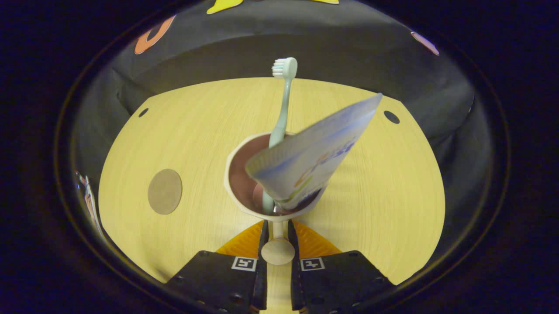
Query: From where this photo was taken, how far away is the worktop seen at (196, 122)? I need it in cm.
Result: 29.8
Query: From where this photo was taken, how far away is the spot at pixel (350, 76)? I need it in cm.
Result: 32.6
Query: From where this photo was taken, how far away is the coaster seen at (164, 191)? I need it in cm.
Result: 19.9
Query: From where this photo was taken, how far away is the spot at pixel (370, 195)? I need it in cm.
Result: 20.4
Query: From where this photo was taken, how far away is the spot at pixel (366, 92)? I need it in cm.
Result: 37.3
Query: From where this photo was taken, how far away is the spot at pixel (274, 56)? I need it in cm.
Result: 29.3
